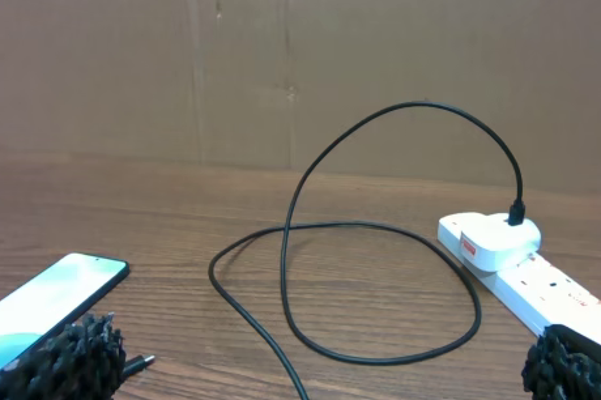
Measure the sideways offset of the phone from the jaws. Left: 24.8 cm
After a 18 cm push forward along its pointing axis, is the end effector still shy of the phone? Yes
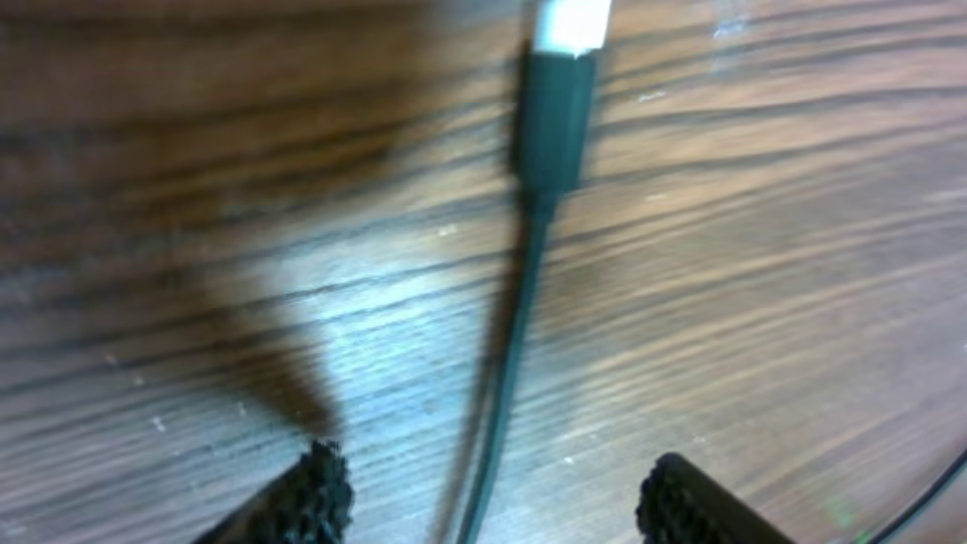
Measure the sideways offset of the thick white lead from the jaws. Right: 0.9 cm
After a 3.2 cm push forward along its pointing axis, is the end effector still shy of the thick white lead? No
